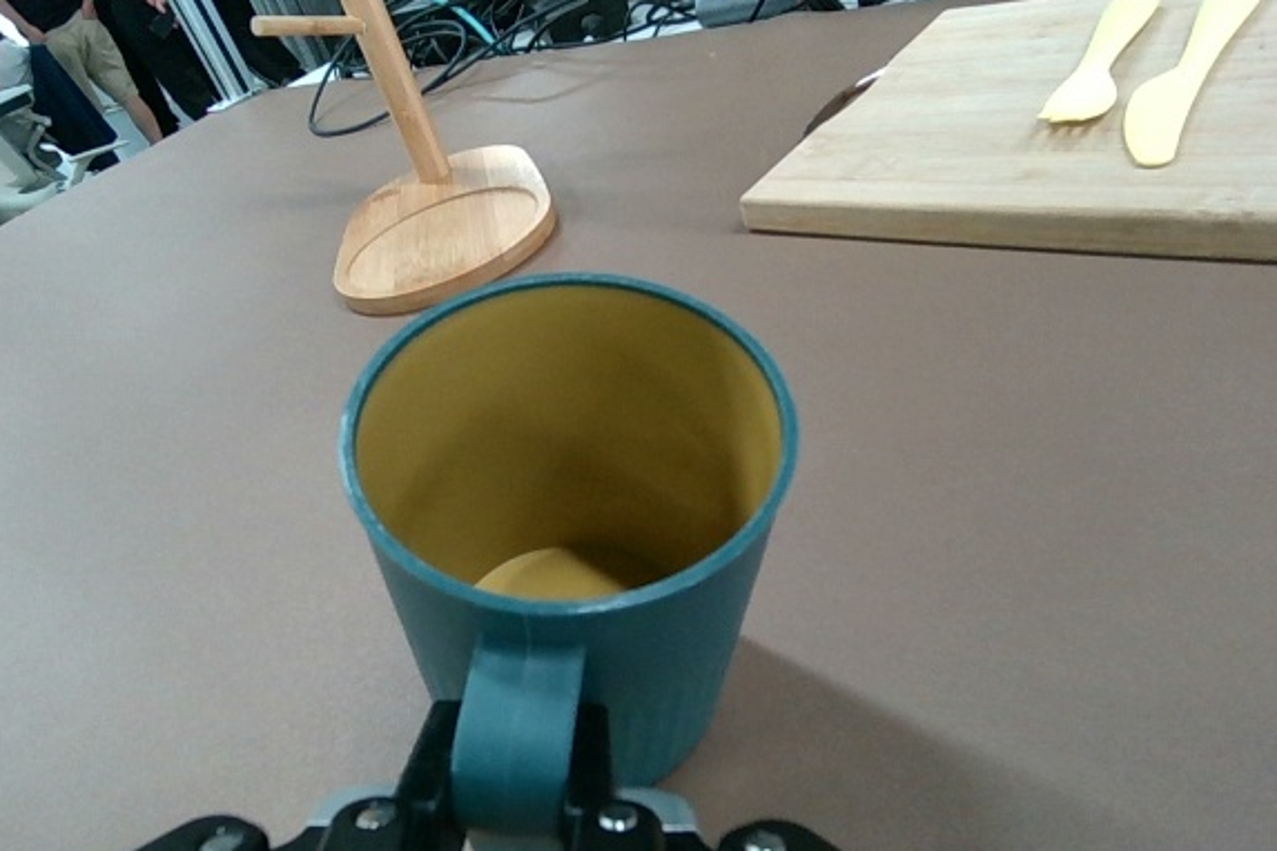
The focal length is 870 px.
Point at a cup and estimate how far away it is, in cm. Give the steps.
Pixel: (571, 442)
Opposite edges: (512, 280), (677, 765)
Size in the image = √((677 - 512)² + (765 - 280)²) = 512 px
Real size ≈ 11.0 cm
Depth = focal length · real size / size in the image = 870 · 11.0 / 512 = 18.7 cm
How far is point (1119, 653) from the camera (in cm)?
19.6
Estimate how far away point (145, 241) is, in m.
0.771
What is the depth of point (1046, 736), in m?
0.187
